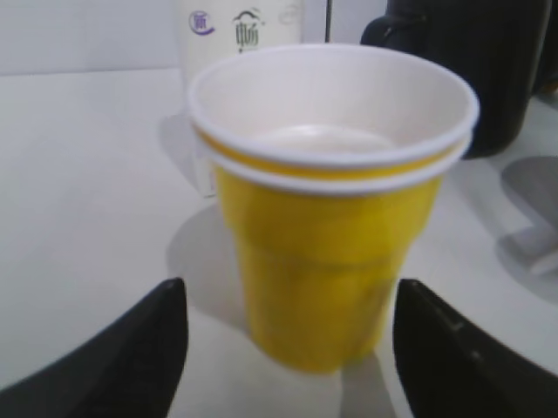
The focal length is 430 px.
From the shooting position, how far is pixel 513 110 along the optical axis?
0.23m

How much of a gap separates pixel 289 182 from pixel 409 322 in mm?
50

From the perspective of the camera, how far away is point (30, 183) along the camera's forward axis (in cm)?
22.5

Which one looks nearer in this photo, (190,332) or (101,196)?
(190,332)

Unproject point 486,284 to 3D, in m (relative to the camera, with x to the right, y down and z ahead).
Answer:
(0.079, 0.034, 0.164)

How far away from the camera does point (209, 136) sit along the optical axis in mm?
95

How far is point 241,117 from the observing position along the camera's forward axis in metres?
0.13

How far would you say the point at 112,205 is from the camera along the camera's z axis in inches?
8.21

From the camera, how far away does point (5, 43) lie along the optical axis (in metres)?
0.35

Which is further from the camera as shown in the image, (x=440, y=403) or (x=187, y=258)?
(x=187, y=258)

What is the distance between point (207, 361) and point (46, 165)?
0.535 ft

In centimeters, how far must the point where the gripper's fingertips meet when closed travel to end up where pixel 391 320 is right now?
5.0

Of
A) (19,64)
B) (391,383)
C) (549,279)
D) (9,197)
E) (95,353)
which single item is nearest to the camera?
(95,353)

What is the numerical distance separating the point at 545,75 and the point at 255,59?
0.27 m

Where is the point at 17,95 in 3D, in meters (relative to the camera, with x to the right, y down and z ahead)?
(-0.196, -0.074, 0.324)

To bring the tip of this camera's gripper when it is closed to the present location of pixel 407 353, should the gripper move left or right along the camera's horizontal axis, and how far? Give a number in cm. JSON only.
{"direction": "right", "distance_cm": 3.0}

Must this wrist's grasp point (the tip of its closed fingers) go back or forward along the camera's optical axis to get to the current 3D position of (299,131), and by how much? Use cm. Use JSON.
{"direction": "forward", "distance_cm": 2.2}

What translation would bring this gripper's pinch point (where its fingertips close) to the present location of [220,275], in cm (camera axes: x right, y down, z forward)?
(-2.6, 0.0, 4.8)

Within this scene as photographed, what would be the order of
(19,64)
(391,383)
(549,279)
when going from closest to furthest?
(391,383), (549,279), (19,64)

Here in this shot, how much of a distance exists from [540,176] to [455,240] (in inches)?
3.26

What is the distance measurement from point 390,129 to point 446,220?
0.262 feet

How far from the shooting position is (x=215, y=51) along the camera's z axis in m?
0.18

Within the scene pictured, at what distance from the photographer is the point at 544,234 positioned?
189 mm

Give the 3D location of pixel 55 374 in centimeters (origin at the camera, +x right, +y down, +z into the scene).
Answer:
(-3.8, 3.1, 7.4)

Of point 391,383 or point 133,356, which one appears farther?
point 391,383

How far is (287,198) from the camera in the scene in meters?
0.09

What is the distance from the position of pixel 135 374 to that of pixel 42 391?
0.064 feet
